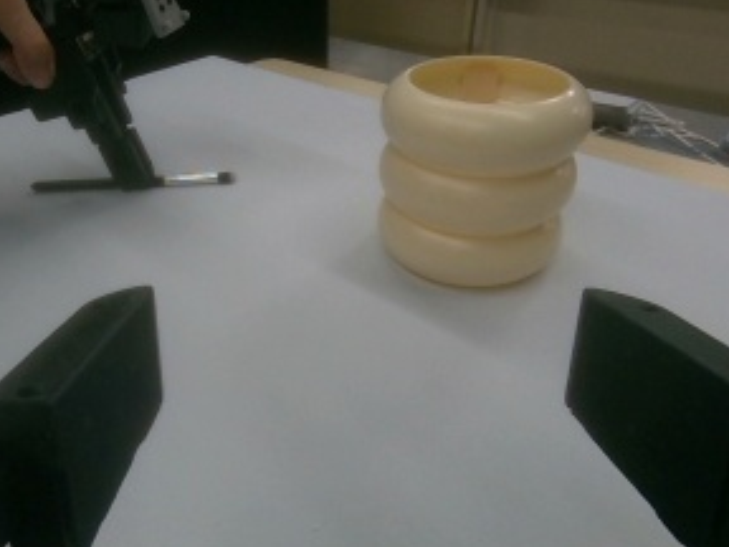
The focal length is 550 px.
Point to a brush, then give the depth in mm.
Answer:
x=191, y=178, 398mm
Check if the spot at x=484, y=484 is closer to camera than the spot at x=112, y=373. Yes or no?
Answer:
No
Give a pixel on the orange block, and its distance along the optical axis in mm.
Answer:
No orange block visible
